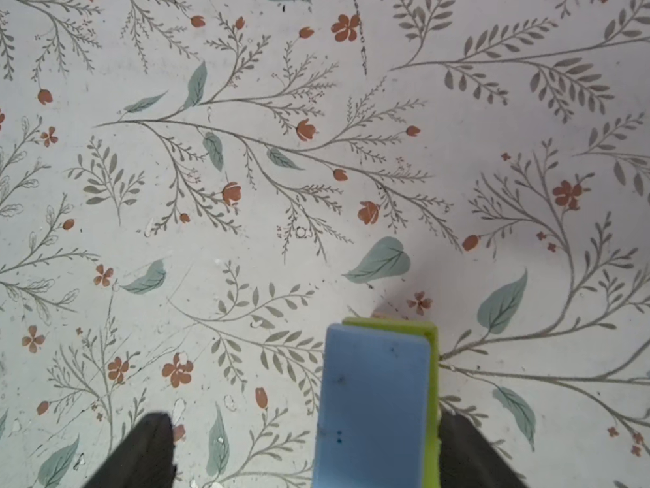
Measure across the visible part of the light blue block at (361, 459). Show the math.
Actual span ≈ 2.8 cm
Opposite edges: (315, 455), (422, 465)
Apparent span = √((422 − 315)² + (465 − 455)²) = 107 px
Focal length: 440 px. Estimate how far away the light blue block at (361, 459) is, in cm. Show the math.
Depth = focal length × actual span ÷ apparent span = 440 × 2.8 ÷ 107 = 11.5 cm
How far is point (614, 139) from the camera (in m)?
0.215
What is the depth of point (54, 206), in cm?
26.9
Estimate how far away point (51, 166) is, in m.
0.274
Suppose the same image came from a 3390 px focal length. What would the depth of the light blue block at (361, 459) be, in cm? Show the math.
Depth = focal length × actual span ÷ apparent span = 3390 × 2.8 ÷ 107 = 88.7 cm
